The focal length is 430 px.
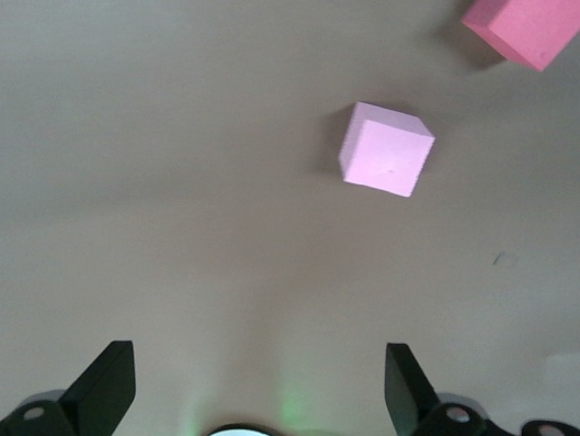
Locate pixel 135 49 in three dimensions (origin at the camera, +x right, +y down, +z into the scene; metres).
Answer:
(-0.144, -0.156, 0.387)

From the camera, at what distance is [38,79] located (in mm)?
401

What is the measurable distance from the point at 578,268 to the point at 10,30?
25.79 inches

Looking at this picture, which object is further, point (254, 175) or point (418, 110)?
point (254, 175)

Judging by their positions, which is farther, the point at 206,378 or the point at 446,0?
the point at 206,378

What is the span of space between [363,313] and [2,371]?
517 mm

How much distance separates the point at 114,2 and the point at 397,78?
26.6 centimetres

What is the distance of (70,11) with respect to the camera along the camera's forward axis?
1.218 ft

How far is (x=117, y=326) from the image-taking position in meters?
0.559

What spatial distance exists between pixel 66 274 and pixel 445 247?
1.494 feet

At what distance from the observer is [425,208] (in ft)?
1.533

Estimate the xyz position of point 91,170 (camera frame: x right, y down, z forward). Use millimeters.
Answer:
(-212, -50, 448)

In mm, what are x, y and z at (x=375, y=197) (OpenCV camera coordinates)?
(93, -23, 462)

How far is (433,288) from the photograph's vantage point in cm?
52.2

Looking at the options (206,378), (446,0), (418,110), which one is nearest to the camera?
(446,0)

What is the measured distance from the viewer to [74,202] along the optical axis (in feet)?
1.534

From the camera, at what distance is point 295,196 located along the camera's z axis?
0.461 meters

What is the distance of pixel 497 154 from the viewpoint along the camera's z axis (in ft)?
1.430

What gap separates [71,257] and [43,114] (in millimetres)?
174

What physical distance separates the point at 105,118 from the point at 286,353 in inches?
14.58

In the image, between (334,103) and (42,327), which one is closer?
(334,103)

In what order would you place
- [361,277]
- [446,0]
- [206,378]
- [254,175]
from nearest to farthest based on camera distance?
[446,0] → [254,175] → [361,277] → [206,378]

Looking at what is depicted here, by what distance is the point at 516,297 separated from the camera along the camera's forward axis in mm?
528
